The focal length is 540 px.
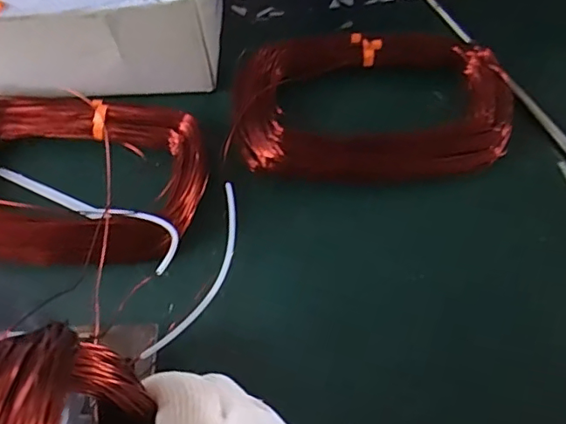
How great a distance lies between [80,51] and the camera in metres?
0.348

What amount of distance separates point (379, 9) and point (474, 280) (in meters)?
0.231

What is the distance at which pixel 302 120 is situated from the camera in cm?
37.2

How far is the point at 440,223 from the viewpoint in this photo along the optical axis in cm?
33.9

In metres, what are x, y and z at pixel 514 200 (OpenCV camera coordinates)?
(0.147, -0.008, 0.346)

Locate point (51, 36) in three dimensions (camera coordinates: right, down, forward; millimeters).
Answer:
(-144, -109, 338)

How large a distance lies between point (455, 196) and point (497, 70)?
0.098 metres

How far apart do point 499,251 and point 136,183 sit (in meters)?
0.236

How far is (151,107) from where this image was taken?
0.379 meters

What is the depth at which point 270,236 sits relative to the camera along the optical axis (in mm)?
333

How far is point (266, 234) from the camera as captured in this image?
333 millimetres

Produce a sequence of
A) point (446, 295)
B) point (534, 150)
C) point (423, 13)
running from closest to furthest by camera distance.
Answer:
1. point (446, 295)
2. point (534, 150)
3. point (423, 13)

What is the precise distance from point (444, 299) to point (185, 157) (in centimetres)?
18.1

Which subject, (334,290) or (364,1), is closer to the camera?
(334,290)

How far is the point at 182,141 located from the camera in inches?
13.83

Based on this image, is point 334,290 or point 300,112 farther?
point 300,112

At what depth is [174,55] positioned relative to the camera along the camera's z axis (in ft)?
1.181

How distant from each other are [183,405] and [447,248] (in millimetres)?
203

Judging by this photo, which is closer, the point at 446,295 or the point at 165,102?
the point at 446,295

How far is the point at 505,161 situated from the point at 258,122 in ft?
0.538

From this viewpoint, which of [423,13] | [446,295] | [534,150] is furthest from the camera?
[423,13]

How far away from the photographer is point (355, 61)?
0.390 m

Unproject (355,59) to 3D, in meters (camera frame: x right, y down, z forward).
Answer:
(0.052, -0.109, 0.390)
